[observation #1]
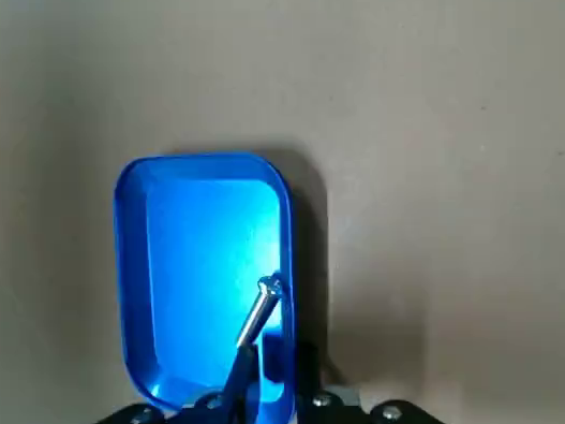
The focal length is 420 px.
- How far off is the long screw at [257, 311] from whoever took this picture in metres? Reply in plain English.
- 0.152 m from the camera.
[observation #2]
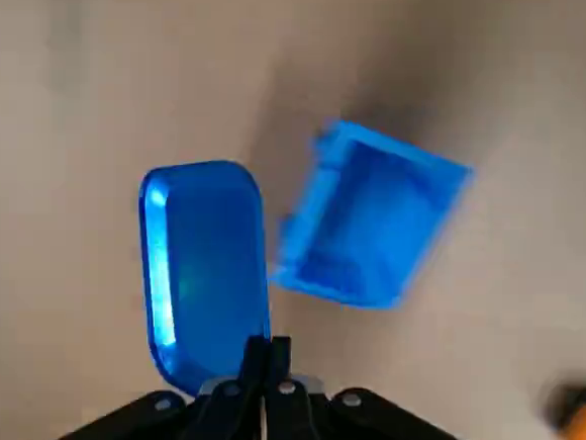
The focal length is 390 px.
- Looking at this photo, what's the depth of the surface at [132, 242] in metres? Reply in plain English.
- 0.407 m or so.
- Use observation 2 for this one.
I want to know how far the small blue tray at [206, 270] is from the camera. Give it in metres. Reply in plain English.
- 0.172 m, roughly.
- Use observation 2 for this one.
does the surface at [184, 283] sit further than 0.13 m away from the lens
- Yep
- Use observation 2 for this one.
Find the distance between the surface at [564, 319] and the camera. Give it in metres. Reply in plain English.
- Its depth is about 0.453 m.
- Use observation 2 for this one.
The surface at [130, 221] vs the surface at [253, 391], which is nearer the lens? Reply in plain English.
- The surface at [253, 391] is closest.
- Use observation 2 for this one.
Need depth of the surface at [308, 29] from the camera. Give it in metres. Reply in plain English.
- About 0.323 m from the camera.
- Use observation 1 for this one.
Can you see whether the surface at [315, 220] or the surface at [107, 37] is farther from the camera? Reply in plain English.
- The surface at [107, 37] is the farther one.
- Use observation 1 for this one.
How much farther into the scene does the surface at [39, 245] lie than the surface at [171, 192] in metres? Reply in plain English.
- It's 0.063 m farther away.
